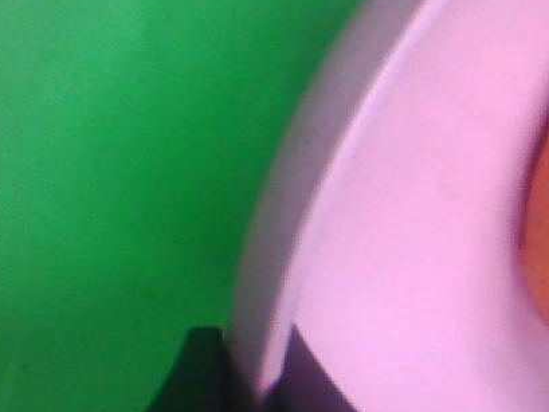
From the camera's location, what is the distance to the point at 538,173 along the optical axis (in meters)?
0.153

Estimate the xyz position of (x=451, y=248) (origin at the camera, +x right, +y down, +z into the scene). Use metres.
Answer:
(0.037, 0.009, 0.145)

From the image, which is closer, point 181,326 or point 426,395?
point 426,395

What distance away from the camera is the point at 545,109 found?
0.149 m

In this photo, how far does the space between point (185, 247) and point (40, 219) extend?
0.157 feet

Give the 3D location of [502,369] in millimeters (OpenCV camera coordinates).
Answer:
(52, 38, 160)

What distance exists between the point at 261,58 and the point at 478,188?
3.64 inches

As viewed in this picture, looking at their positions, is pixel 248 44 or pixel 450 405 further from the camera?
pixel 248 44

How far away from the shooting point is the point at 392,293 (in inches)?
5.39

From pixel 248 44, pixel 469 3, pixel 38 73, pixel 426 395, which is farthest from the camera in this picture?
pixel 248 44

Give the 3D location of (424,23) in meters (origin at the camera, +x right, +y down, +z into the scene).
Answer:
(0.019, -0.023, 0.087)

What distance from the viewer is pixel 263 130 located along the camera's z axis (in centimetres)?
21.9

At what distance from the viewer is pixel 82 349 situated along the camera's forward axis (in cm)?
20.6

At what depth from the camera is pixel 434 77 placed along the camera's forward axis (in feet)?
0.412

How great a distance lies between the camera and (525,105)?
0.474 ft

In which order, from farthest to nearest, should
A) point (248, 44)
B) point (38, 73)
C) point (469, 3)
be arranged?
1. point (248, 44)
2. point (38, 73)
3. point (469, 3)

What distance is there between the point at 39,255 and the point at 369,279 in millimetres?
104

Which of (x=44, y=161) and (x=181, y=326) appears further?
(x=181, y=326)

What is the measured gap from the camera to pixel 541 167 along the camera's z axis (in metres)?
0.153

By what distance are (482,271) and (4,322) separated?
0.429 ft

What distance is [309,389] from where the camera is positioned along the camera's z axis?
9.5 cm

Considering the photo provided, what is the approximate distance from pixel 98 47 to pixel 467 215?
4.26 inches
